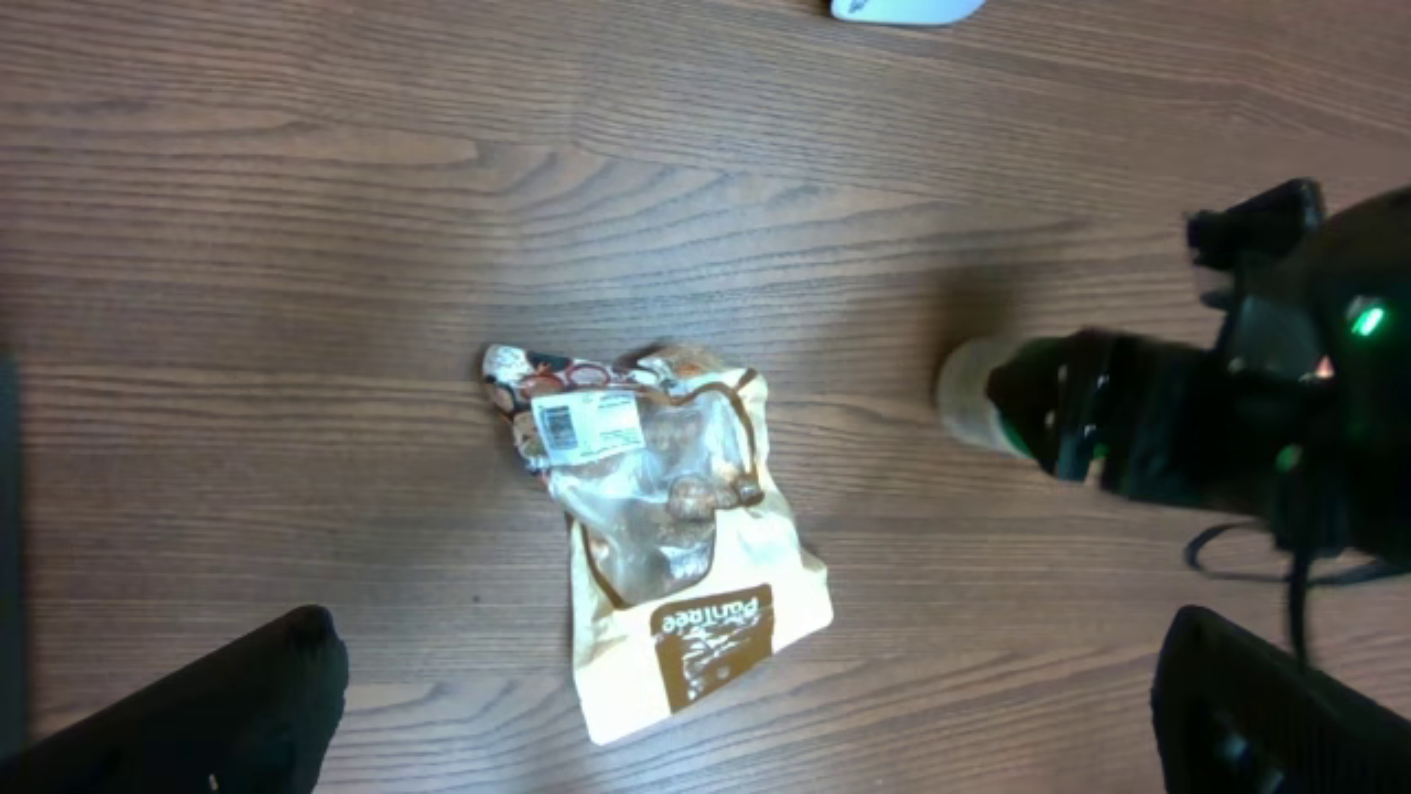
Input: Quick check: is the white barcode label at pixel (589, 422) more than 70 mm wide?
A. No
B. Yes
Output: A.
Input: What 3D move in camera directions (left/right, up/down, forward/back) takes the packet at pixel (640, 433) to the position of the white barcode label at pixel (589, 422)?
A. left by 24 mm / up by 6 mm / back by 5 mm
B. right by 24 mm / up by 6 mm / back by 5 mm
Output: A.
